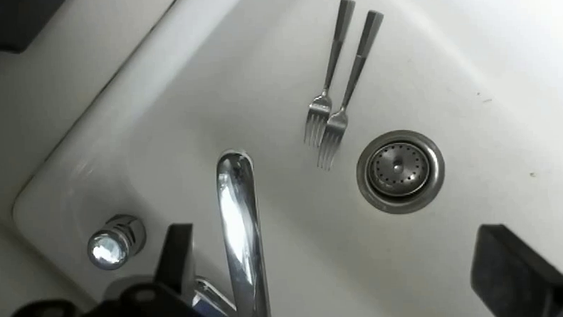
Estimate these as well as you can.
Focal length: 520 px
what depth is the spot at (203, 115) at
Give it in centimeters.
Approx. 68.8 centimeters.

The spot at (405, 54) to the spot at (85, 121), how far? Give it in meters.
Approx. 0.402 meters.

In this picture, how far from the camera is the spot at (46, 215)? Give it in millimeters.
Approx. 526 millimeters.

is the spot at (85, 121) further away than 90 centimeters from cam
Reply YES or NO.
NO.

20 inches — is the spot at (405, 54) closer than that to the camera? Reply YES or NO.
NO.

